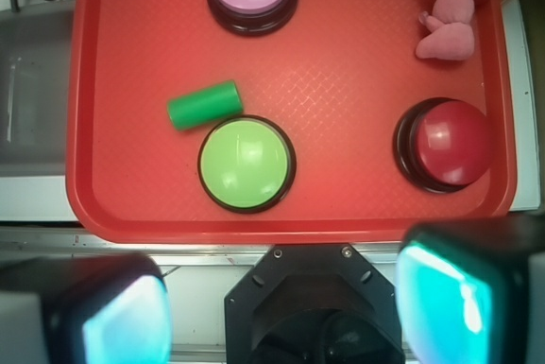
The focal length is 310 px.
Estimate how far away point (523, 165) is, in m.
0.297
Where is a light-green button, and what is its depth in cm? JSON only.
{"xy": [246, 164], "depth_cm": 25.4}
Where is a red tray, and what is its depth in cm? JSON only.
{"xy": [283, 226], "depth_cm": 27.8}
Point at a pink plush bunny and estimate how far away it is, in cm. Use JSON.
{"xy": [446, 20], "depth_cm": 26.7}
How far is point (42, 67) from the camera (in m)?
0.291
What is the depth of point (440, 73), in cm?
29.6
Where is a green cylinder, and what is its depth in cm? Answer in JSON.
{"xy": [203, 106], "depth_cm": 26.3}
